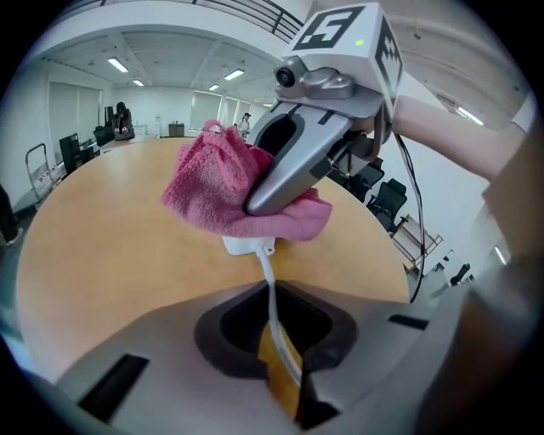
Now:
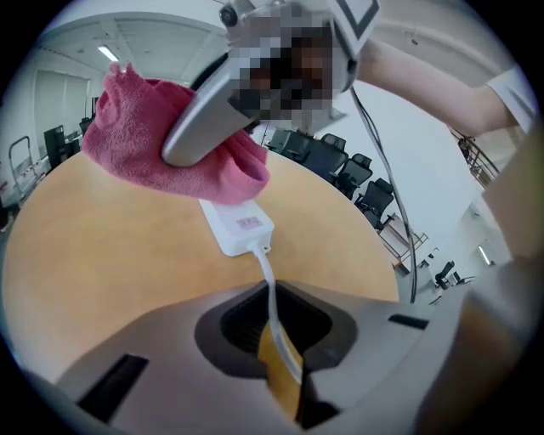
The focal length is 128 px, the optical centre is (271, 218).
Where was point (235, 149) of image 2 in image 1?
moved
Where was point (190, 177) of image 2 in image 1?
moved
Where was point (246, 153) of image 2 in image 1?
moved
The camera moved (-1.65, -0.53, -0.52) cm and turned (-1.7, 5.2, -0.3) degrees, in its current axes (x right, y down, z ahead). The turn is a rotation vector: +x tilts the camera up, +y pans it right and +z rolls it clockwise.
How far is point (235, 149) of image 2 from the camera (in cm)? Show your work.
In image 1: it moved, so can't triangulate
Depth by eye ≈ 10.8 cm
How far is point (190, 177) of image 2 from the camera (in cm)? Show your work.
In image 1: it moved, so can't triangulate
Depth by eye ≈ 9.9 cm
